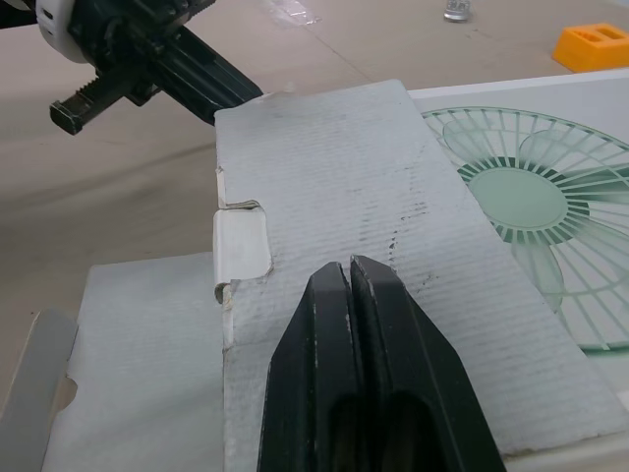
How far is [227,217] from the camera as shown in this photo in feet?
0.410

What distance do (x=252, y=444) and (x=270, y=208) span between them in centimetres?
7.1

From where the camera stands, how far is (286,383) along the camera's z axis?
0.212 feet

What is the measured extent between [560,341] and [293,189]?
88 mm

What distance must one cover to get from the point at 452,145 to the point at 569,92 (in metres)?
0.073

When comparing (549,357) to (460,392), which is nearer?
(460,392)

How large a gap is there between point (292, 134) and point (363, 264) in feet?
0.254

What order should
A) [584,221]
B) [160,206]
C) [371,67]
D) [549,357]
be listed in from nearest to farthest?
[549,357] < [584,221] < [160,206] < [371,67]

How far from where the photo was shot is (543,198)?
0.417 feet

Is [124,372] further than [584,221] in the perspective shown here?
Yes

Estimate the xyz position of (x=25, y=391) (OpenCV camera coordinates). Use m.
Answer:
(-0.124, 0.066, 0.164)

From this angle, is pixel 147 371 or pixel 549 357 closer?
pixel 549 357

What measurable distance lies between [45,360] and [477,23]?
0.523 meters

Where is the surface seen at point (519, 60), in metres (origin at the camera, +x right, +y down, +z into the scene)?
(0.207, -0.180, 0.381)

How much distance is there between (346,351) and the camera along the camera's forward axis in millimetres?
65

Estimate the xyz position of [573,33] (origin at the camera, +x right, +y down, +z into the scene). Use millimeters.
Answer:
(243, -192, 354)

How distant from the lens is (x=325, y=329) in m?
0.069

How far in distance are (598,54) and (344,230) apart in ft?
1.207

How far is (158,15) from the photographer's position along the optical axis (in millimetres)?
175

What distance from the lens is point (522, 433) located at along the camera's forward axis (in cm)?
7.8

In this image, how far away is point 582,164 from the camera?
0.138 m

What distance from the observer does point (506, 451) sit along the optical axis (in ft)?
0.250

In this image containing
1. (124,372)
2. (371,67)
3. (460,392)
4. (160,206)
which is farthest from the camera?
(371,67)
